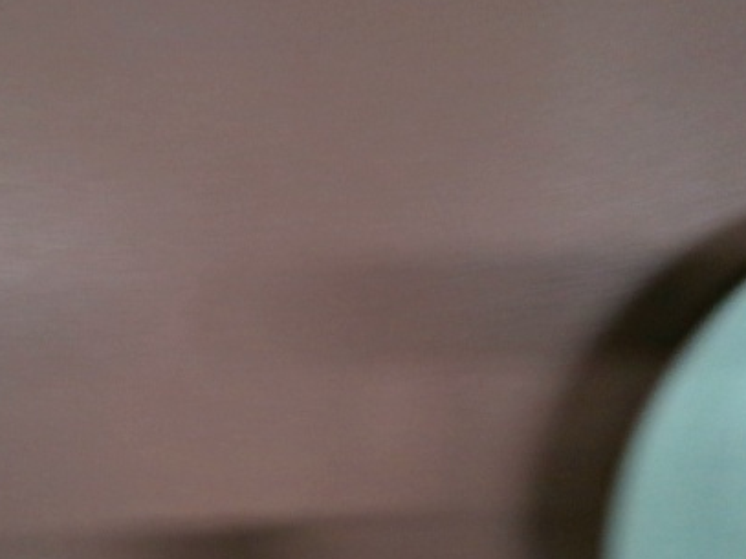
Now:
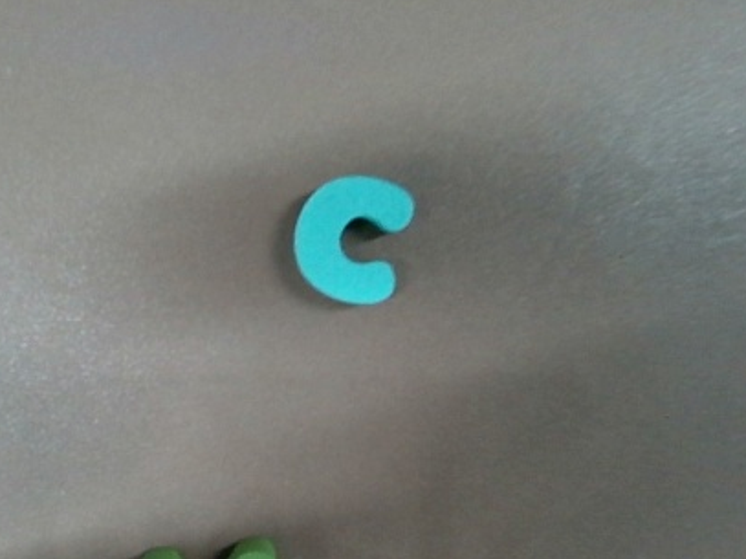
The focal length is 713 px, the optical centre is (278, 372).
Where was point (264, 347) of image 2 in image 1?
out of view
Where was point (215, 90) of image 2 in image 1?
out of view
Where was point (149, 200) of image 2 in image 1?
out of view
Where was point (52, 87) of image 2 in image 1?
out of view
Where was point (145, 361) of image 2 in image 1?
out of view
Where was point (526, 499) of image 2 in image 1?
out of view
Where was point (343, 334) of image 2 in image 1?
out of view
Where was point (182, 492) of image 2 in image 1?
out of view
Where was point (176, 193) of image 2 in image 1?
out of view
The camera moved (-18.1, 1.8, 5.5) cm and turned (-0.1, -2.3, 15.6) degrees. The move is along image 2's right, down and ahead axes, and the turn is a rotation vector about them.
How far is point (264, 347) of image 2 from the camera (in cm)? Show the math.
Same point in image 1: out of view, so can't triangulate
Depth ≈ 15.1 cm
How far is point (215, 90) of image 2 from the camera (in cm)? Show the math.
Same point in image 1: out of view, so can't triangulate
Depth ≈ 14.4 cm
